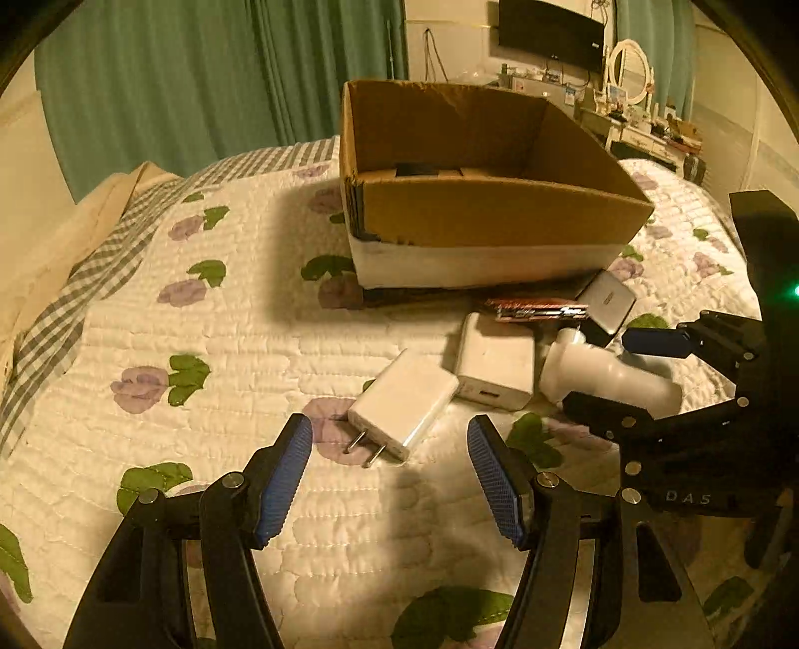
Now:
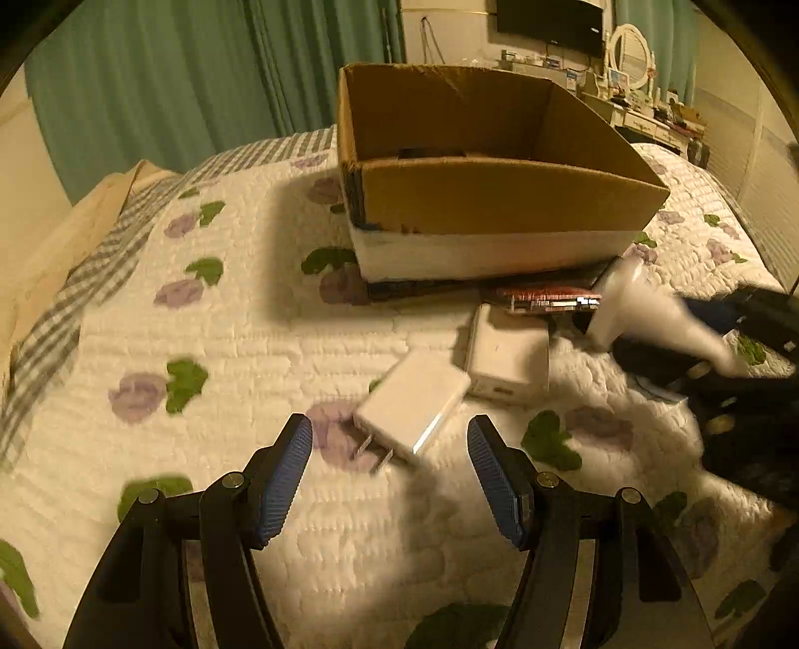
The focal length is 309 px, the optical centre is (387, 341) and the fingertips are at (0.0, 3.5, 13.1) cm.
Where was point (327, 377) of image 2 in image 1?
[323, 376]
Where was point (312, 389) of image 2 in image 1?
[309, 387]
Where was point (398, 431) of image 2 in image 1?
[390, 428]
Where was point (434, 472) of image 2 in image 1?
[423, 466]
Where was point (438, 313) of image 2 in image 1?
[429, 319]
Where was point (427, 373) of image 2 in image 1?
[418, 375]
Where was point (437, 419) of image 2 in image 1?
[426, 418]
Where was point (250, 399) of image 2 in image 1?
[250, 394]
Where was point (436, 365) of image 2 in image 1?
[426, 368]
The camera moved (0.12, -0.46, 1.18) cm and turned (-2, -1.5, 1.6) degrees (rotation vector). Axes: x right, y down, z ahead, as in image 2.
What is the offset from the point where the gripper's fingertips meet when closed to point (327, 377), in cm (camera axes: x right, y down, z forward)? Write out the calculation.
Same point in image 1: (323, 376)
Lens distortion: small
Without the rotation = (323, 376) rotated by (2, 1.5, -1.6) degrees = (332, 367)
Disparity in y = 367 - 377 = -10 px
Pixels from centre = 367 - 341 = 26 px
Depth = (focal length * move down - pixels from centre * move ahead) / disparity = (309 * (-0.46) - 26 * 1.18) / (-10) = (-142.14 - 30.68) / (-10) = -172.82 / (-10) = 17.3 cm
Right of the camera = (x - centre x) * depth / focal length = (327 - 387) * 17.3 / 309 = -3.4 cm
Down from the camera = (y - centre y) * depth / focal length = (377 - 341) * 17.3 / 309 = 2.0 cm
Offset = (right, down, depth) - fingertips = (-3.4, 2.0, 17.3) - (0.0, 3.5, 13.1) = (-3.4, -1.5, 4.2) cm
Would the fingertips close on that exact spot? no
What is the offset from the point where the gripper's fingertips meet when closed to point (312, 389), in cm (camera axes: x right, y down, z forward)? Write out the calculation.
Same point in image 1: (309, 387)
Lens distortion: small
Without the rotation = (309, 387) rotated by (2, 1.5, -1.6) degrees = (319, 378)
Disparity in y = 378 - 389 = -11 px
Pixels from centre = 378 - 341 = 37 px
Depth = (focal length * move down - pixels from centre * move ahead) / disparity = (309 * (-0.46) - 37 * 1.18) / (-11) = (-142.14 - 43.66) / (-11) = -185.8 / (-11) = 16.9 cm
Right of the camera ≈ -4.3 cm
Down from the camera ≈ 2.7 cm
Offset = (right, down, depth) - fingertips = (-4.3, 2.7, 16.9) - (0.0, 3.5, 13.1) = (-4.3, -0.8, 3.8) cm
Would the fingertips close on that exact spot? no
